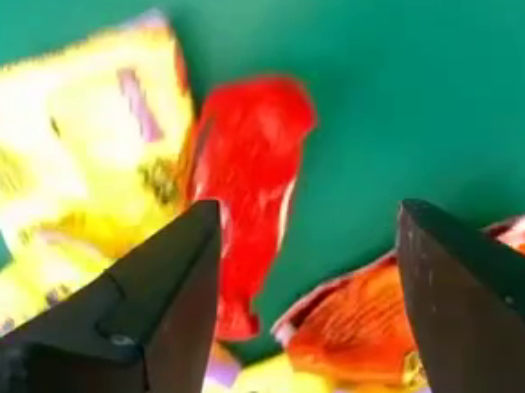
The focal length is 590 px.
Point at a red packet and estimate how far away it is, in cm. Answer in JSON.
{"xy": [251, 186], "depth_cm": 16.3}
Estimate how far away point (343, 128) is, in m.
0.174
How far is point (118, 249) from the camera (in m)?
0.184
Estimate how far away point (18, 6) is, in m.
0.180
